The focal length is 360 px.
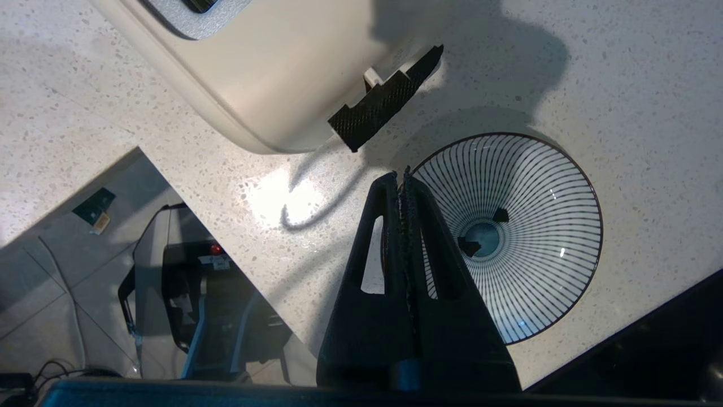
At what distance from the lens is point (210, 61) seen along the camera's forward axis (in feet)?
0.44

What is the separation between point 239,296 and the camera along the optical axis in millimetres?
995

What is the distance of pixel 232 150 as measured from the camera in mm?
302

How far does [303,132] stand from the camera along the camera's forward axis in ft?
0.52

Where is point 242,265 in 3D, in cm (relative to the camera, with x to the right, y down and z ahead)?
(-10.7, 5.4, 32.4)

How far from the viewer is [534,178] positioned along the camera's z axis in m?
0.31

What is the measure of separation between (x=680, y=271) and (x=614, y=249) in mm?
74

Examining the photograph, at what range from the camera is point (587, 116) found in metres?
0.31

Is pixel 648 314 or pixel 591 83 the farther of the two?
pixel 648 314

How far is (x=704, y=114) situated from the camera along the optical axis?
31.4 cm

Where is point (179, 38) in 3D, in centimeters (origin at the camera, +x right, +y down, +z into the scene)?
(-6.7, -6.0, 13.2)

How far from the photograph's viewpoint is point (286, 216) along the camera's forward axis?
316mm

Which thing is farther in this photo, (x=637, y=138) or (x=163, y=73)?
(x=637, y=138)

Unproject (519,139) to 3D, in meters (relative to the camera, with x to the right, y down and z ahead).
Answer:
(0.122, -0.050, 0.286)

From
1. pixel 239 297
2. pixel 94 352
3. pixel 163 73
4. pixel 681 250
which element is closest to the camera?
pixel 163 73

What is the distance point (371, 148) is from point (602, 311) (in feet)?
0.89

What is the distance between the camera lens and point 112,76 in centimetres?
28.6

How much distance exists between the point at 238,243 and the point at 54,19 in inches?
8.61

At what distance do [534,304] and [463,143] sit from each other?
159 millimetres

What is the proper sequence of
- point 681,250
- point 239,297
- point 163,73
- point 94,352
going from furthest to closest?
point 94,352, point 239,297, point 681,250, point 163,73

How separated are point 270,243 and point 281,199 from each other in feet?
0.13

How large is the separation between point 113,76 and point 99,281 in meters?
1.19

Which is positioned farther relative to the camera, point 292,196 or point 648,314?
point 648,314
